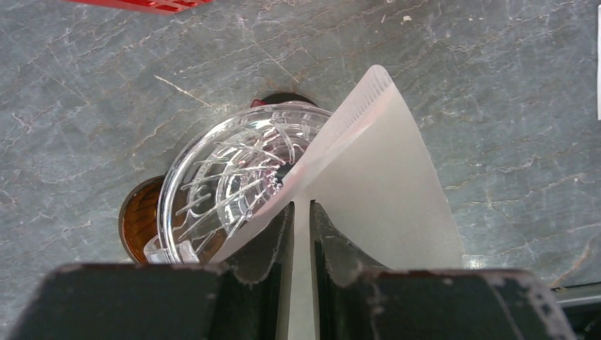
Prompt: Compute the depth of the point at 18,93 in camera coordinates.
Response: Close to 30.3 cm.

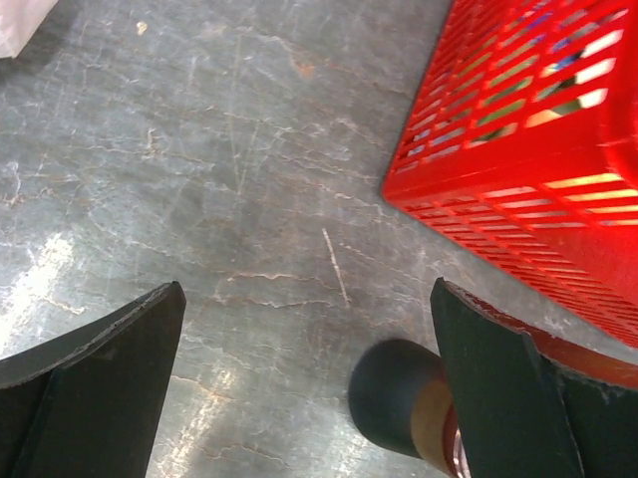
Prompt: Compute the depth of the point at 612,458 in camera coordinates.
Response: Close to 6.3 cm.

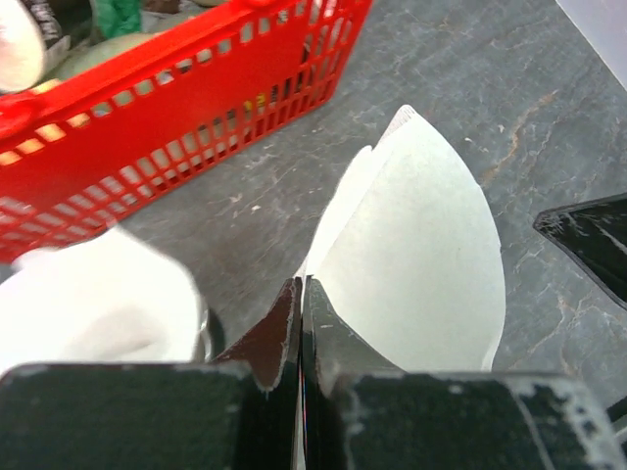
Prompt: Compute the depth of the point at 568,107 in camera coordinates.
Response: Close to 53.5 cm.

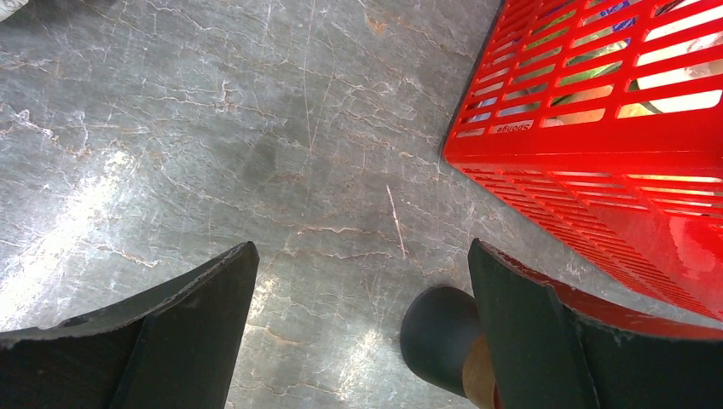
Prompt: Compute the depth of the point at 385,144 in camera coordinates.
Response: Close to 31.9 cm.

